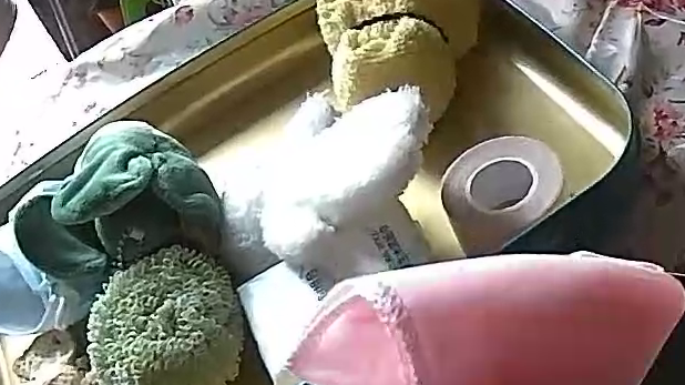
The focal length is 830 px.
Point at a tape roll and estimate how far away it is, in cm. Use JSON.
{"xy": [503, 186], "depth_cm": 31.5}
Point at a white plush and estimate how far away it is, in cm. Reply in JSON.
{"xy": [335, 186], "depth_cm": 29.1}
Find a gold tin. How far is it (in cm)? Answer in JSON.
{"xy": [590, 84], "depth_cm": 33.1}
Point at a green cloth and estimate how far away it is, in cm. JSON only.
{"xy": [115, 196], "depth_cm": 30.2}
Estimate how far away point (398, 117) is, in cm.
28.7
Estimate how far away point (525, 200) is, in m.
0.309
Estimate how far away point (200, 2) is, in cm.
45.7
